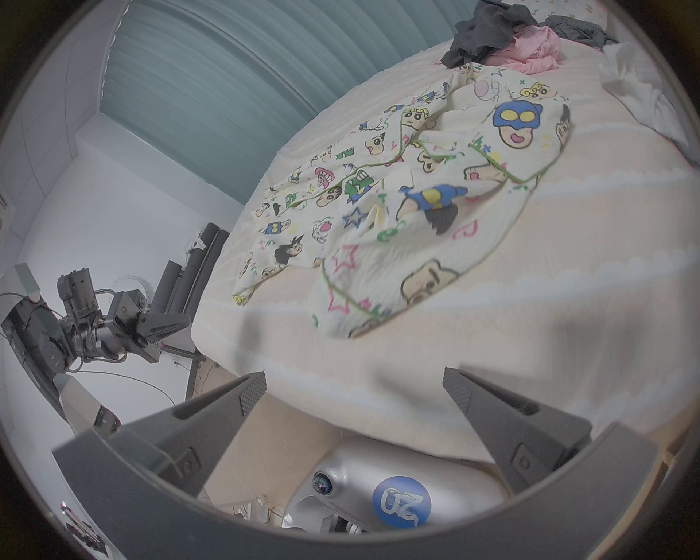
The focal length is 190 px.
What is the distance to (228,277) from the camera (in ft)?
1.675

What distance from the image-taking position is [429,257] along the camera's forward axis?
0.416 feet

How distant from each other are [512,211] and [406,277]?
0.095 metres

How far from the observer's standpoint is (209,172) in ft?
5.797

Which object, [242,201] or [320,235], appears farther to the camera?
[242,201]

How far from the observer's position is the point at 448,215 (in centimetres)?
12.1

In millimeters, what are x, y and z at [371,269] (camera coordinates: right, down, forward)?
(16, -8, 136)

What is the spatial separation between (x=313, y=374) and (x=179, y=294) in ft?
7.781

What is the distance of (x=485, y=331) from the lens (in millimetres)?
95

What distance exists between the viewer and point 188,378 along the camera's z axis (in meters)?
1.764

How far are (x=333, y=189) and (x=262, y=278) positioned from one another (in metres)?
0.187

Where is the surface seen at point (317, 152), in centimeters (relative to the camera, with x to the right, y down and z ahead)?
(-9.2, -36.5, 47.4)

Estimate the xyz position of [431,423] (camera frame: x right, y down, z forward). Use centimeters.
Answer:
(5.1, 9.0, 9.6)

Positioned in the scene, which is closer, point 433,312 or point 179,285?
point 433,312

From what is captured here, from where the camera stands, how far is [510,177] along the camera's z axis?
0.108 m

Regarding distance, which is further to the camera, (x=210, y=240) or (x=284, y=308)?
(x=210, y=240)

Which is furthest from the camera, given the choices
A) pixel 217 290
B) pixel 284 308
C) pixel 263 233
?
pixel 217 290

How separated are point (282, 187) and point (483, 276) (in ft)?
1.424

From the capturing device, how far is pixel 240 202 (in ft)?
7.438

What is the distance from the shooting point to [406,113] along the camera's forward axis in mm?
183

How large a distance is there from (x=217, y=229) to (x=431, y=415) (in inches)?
106.34

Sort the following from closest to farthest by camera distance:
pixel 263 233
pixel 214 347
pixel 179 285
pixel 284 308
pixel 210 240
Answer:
pixel 284 308
pixel 263 233
pixel 214 347
pixel 179 285
pixel 210 240

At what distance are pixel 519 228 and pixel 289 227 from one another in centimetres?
31.4
